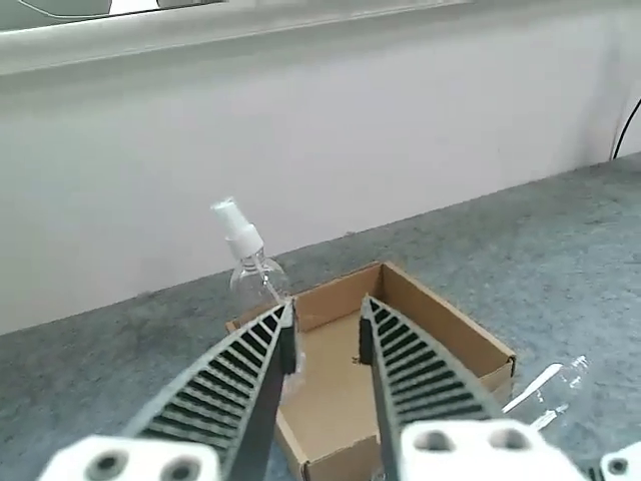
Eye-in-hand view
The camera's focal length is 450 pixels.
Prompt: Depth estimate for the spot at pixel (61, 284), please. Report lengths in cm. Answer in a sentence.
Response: The range from the camera to the spot at pixel (61, 284) is 55.5 cm.

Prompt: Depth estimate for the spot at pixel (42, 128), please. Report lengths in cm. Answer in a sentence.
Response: The range from the camera to the spot at pixel (42, 128) is 48.0 cm.

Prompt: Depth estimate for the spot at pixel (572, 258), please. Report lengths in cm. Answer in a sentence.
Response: The range from the camera to the spot at pixel (572, 258) is 52.0 cm.

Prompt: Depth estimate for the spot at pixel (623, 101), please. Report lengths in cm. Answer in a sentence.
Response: The range from the camera to the spot at pixel (623, 101) is 74.6 cm.

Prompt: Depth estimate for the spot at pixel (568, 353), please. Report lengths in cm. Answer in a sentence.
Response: The range from the camera to the spot at pixel (568, 353) is 39.8 cm.

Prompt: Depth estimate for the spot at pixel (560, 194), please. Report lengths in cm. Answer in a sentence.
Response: The range from the camera to the spot at pixel (560, 194) is 65.7 cm.

